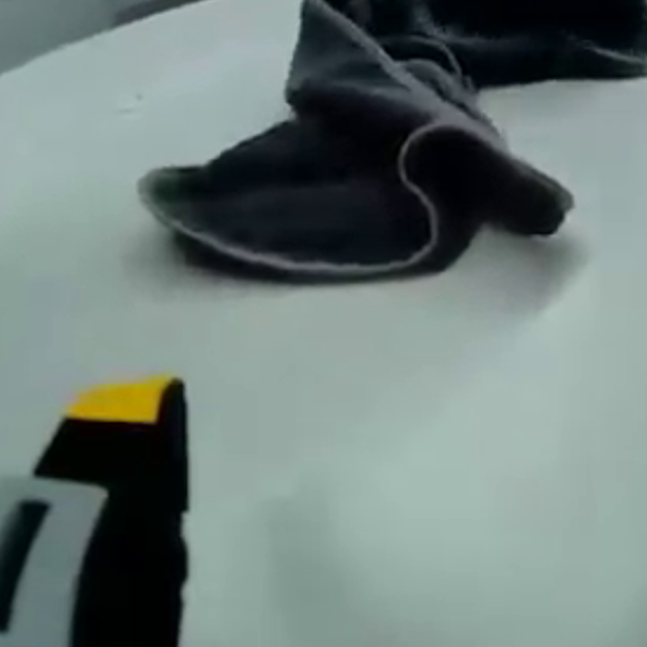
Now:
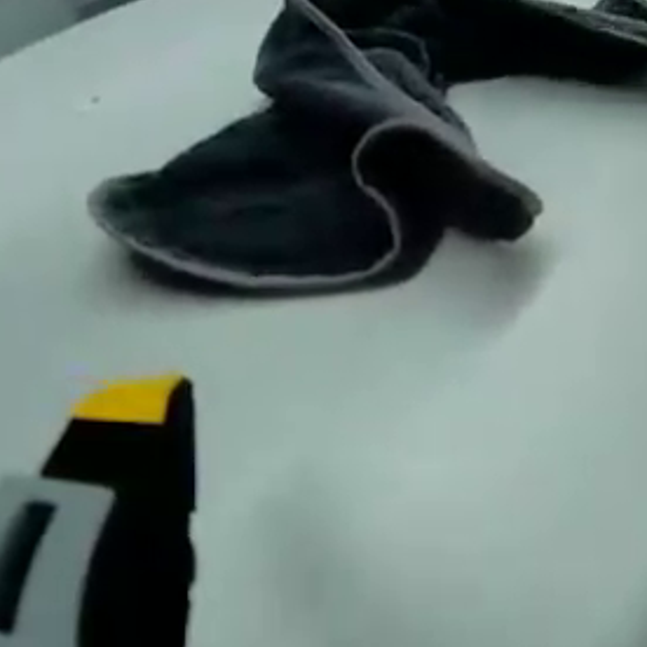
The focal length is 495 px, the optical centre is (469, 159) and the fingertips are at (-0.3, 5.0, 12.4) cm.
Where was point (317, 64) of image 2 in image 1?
[354, 70]
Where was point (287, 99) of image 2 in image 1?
[329, 103]
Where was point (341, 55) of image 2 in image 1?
[376, 61]
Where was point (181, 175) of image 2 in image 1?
[227, 169]
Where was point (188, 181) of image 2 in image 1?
[233, 175]
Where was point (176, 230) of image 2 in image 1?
[222, 218]
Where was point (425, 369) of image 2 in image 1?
[456, 351]
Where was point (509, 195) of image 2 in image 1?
[546, 193]
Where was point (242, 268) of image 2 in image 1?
[283, 255]
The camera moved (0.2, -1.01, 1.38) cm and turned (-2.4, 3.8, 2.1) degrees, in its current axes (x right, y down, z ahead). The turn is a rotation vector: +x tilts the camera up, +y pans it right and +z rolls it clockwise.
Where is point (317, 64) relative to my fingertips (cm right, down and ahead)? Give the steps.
Match in image 1: (354, 70)
Lens distortion: too large to triangulate
Depth by eye ≈ 30.5 cm
Right of the camera ≈ -9.8 cm
Down from the camera ≈ -6.1 cm
From the fingertips = (right, down, depth) - fingertips = (-9.8, -6.1, 30.5) - (-0.3, 5.0, 12.4) = (-9.5, -11.1, 18.1) cm
Would closing now pinch that exact spot? no
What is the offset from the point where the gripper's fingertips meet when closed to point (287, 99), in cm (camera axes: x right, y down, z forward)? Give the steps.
Match in image 1: (329, 103)
Lens distortion: too large to triangulate
Depth by eye ≈ 29.2 cm
Right of the camera ≈ -11.4 cm
Down from the camera ≈ -3.7 cm
From the fingertips = (right, down, depth) - fingertips = (-11.4, -3.7, 29.2) - (-0.3, 5.0, 12.4) = (-11.1, -8.7, 16.8) cm
Would closing now pinch that exact spot? no
